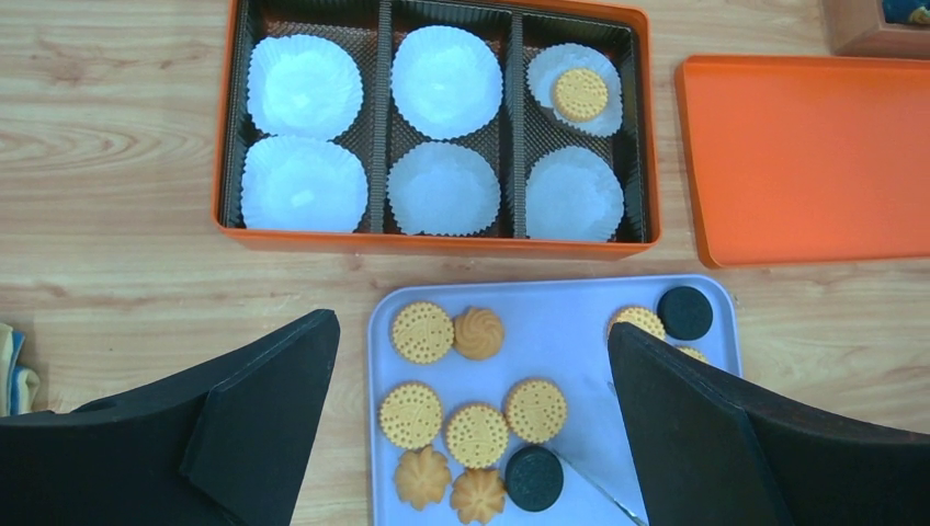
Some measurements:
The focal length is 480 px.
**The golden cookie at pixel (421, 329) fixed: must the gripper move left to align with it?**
Yes.

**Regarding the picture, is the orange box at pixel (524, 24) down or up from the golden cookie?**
up

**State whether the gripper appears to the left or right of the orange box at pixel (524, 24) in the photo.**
left

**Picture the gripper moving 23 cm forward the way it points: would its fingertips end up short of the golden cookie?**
No.

